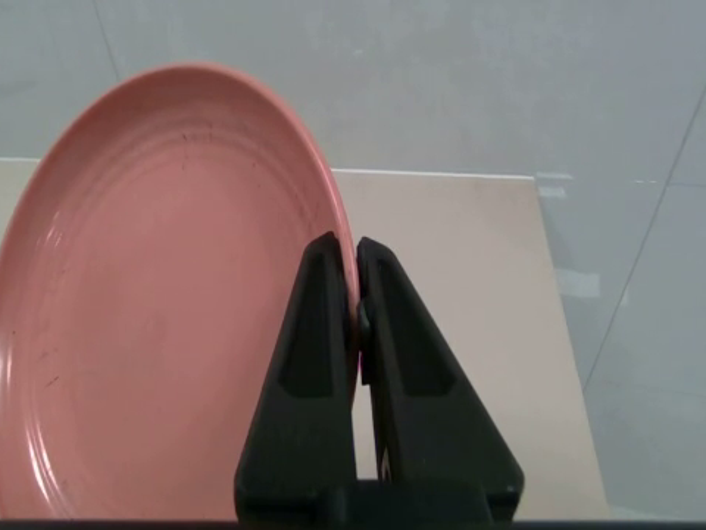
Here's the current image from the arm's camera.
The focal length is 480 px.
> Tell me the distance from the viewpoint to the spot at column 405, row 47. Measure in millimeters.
Roughly 595 millimeters.
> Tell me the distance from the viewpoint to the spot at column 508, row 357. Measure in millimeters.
Roughly 419 millimeters.
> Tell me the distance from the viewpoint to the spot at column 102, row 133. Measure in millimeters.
Roughly 180 millimeters.
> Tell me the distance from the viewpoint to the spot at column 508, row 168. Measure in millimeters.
Roughly 676 millimeters.
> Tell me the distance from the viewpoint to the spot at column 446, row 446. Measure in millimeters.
Roughly 72 millimeters.
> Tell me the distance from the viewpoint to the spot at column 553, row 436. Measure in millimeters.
Roughly 355 millimeters.
